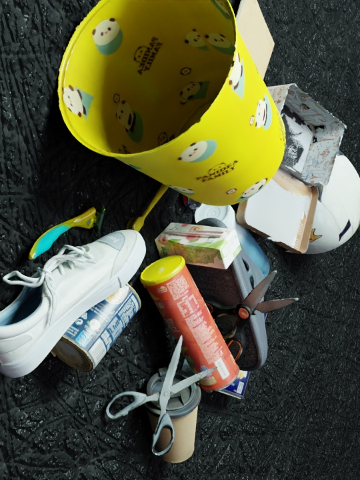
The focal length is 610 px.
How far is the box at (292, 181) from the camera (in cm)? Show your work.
Opposite edges: (310, 96), (267, 238)
True span across the line of sight ≈ 26.3 cm
Span in pixels = sqrt((310 - 267)^2 + (238 - 96)^2) = 148 px
Distance from the camera = focal length * true span / span in pixels = 610 * 26.3 / 148 = 108.4 cm
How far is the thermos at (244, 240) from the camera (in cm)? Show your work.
Opposite edges: (195, 209), (270, 270)
True span across the line of sight ≈ 17.1 cm
Span in pixels = sqrt((270 - 195)^2 + (270 - 209)^2) = 97 px
Distance from the camera = focal length * true span / span in pixels = 610 * 17.1 / 97 = 107.5 cm
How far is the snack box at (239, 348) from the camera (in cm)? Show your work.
Opposite edges: (231, 306), (242, 398)
True span across the line of sight ≈ 17.1 cm
Span in pixels = sqrt((242 - 231)^2 + (398 - 306)^2) = 93 px
Distance from the camera = focal length * true span / span in pixels = 610 * 17.1 / 93 = 112.2 cm
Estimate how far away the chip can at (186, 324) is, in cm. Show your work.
Opposite edges: (158, 259), (223, 388)
True span across the line of sight ≈ 22.1 cm
Span in pixels = sqrt((223 - 158)^2 + (388 - 259)^2) = 144 px
Distance from the camera = focal length * true span / span in pixels = 610 * 22.1 / 144 = 93.6 cm
